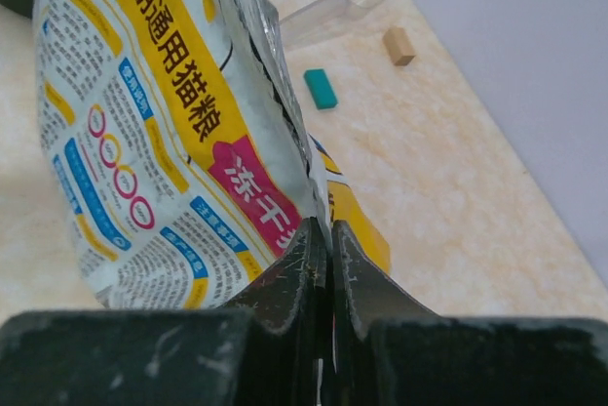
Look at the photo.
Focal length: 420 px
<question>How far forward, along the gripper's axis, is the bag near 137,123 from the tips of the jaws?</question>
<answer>0.069 metres or so.</answer>
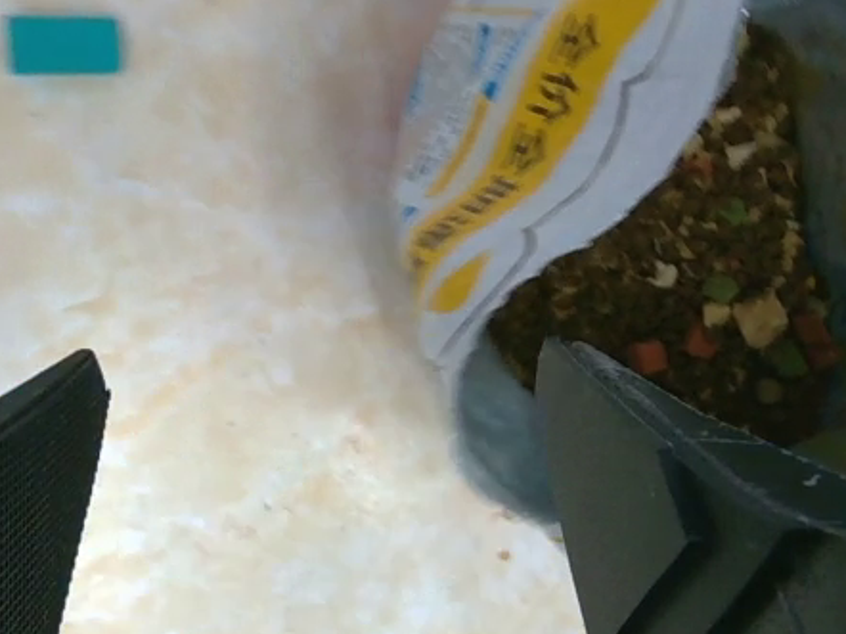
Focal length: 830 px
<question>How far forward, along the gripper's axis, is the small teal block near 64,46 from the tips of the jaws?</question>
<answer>0.235 metres or so.</answer>
